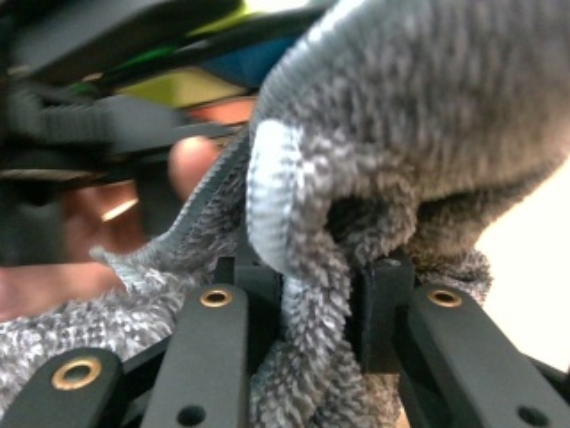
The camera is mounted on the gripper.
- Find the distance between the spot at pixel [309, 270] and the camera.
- about 7.0 centimetres
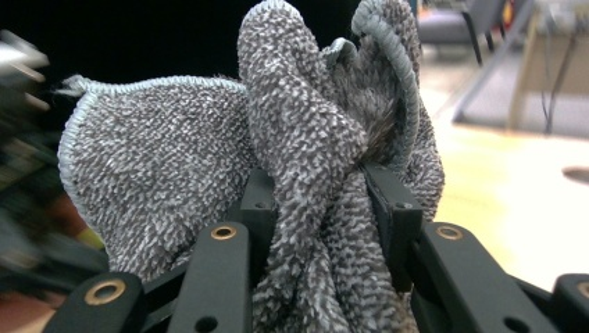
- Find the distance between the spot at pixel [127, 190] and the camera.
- about 8.7 centimetres
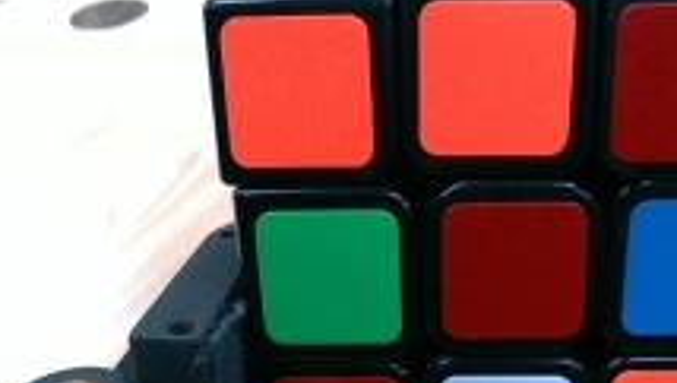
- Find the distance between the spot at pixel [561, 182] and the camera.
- about 7.3 centimetres
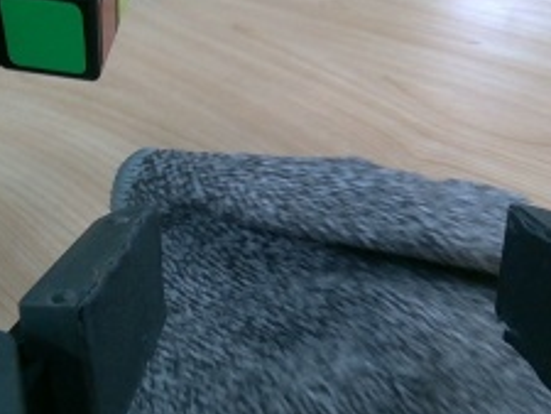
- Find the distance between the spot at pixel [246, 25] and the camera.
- about 34.7 centimetres
